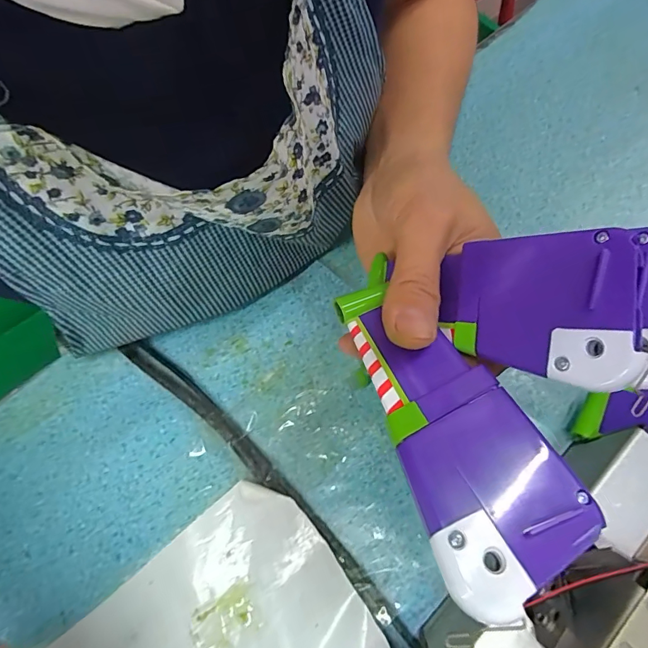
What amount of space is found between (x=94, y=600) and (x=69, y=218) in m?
0.19

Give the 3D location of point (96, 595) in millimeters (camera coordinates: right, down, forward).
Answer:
(-112, 137, 247)

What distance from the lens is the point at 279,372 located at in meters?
0.28

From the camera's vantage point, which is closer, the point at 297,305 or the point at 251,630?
the point at 251,630

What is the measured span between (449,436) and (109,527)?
0.21 metres

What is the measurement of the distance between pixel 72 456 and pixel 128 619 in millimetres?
94

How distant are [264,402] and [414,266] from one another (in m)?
0.15

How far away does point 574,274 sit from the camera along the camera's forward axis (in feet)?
0.42

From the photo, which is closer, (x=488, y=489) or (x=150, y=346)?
(x=488, y=489)

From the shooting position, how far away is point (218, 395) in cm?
27.9

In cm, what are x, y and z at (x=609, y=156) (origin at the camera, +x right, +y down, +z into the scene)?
(22.4, -13.1, 29.8)

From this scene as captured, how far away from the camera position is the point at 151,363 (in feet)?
0.94

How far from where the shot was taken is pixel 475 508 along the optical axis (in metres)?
0.13

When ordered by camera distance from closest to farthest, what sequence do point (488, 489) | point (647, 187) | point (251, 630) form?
1. point (488, 489)
2. point (251, 630)
3. point (647, 187)

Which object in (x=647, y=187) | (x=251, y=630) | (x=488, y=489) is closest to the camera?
(x=488, y=489)

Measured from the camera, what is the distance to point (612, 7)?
35.9 centimetres

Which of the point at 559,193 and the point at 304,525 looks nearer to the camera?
the point at 304,525

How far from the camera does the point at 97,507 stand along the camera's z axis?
266mm

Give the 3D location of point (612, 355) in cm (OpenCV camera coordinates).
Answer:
(8.9, 1.0, 12.0)

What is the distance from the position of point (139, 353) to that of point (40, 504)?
3.68 inches

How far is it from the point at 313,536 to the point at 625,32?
0.48 m

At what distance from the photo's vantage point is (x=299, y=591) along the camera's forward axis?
229mm

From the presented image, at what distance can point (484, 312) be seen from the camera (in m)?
0.15
